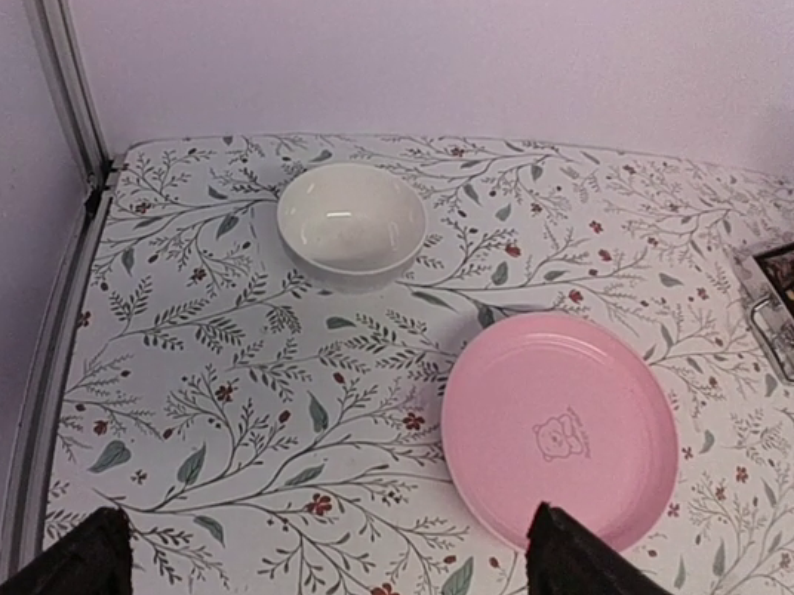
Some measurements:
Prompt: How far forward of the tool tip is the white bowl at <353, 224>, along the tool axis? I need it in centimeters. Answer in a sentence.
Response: The gripper's remaining advance to be level with the white bowl at <353, 224> is 34.5 centimeters.

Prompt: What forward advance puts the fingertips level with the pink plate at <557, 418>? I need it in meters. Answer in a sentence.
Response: The approach-axis offset between the TCP and the pink plate at <557, 418> is 0.209 meters.

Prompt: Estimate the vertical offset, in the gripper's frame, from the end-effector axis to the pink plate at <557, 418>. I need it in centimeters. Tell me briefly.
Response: Shift 15.3 centimeters down.

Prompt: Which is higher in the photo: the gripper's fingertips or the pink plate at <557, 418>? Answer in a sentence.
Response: In the photo, the pink plate at <557, 418> appears higher than the gripper's fingertips.

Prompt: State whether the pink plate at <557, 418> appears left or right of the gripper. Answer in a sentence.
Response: To grasp the pink plate at <557, 418>, the jaws have to slide right.

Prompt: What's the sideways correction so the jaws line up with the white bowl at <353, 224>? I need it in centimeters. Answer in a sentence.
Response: Lining my fingers up with the white bowl at <353, 224> takes a sideways move of 2.0 centimeters to the right.

